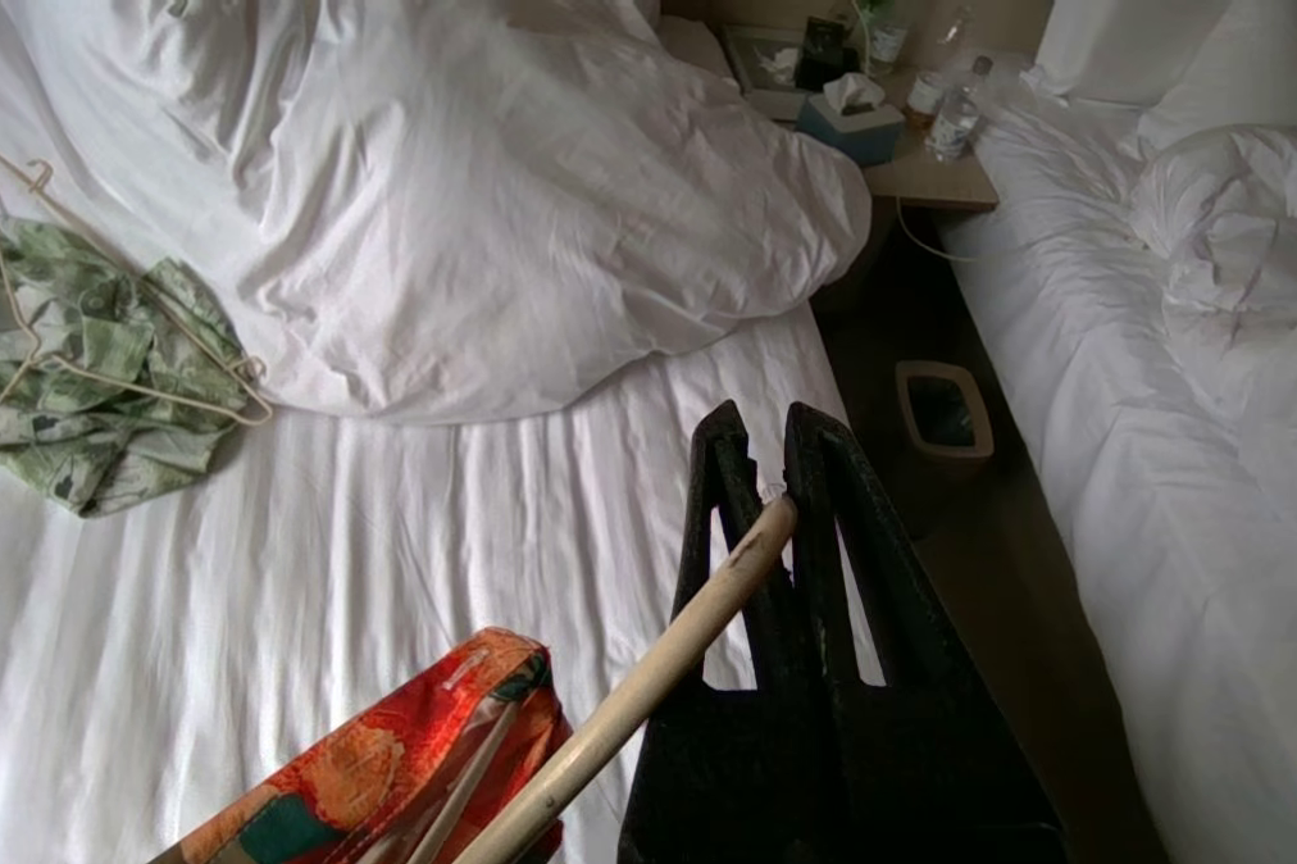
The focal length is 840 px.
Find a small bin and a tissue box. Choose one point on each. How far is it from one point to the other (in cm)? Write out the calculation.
Small bin: at (946, 453), depth ≈ 142.8 cm
Tissue box: at (860, 132), depth ≈ 142.8 cm
Offset across the image ≈ 56.9 cm
Depth offset = 142.8 − 142.8 = 0.0 cm
Straight-line distance = √(offset across the image² + depth offset²) = √(56.9² + 0.0²) = 56.9 cm
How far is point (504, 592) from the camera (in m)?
0.817
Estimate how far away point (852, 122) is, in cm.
142.1
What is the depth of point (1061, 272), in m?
1.369
